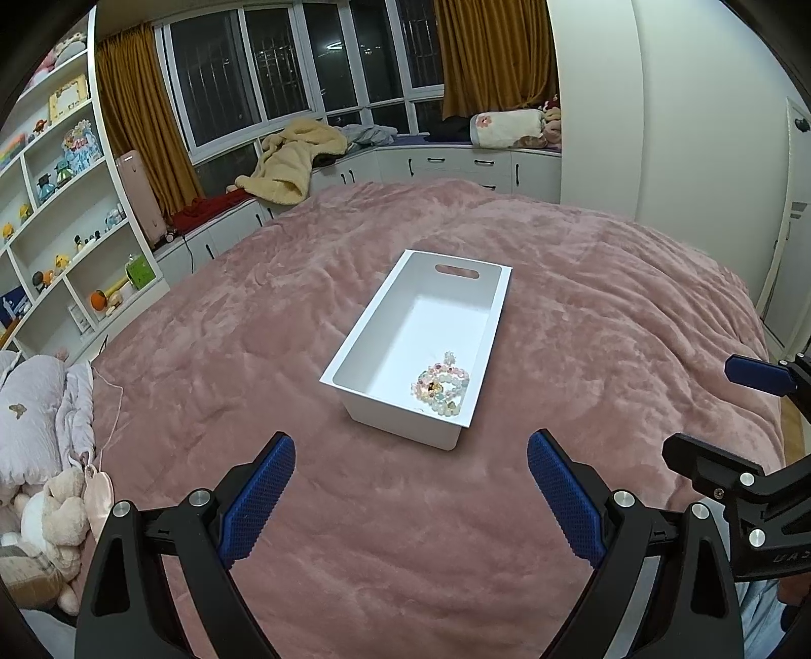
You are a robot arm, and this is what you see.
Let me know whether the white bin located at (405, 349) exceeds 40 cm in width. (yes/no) no
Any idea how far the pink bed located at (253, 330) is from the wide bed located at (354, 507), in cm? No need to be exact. 41 cm
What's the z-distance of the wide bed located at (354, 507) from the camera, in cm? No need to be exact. 35 cm
